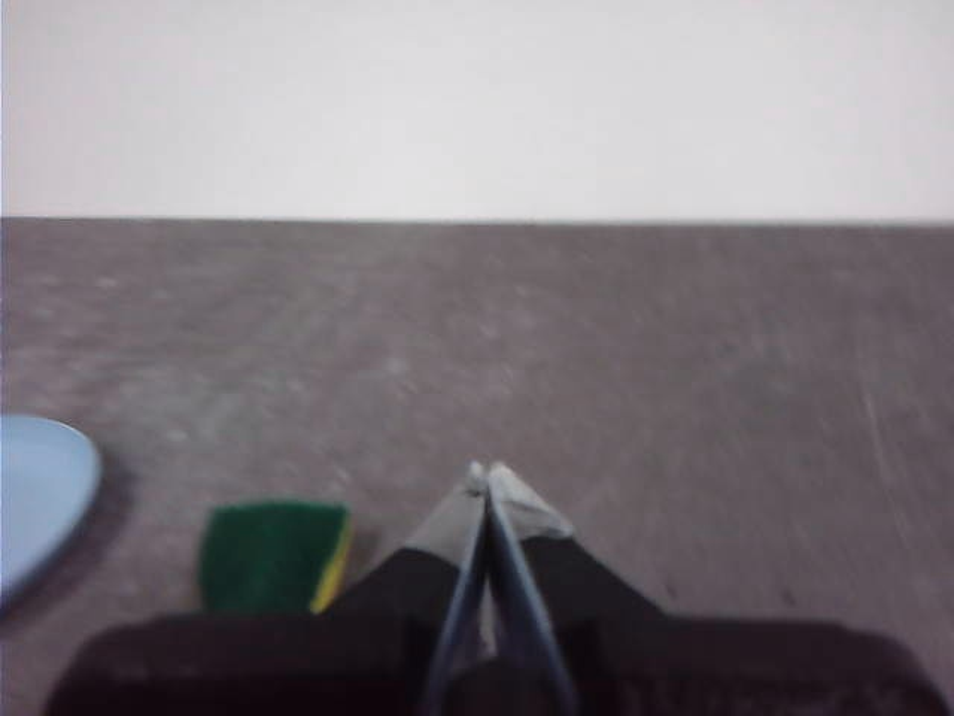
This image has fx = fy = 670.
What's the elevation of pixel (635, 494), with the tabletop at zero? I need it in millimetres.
0

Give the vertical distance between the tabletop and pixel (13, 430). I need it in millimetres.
22

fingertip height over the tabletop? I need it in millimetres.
174

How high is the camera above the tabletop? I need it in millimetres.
263

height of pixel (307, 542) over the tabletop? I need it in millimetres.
30

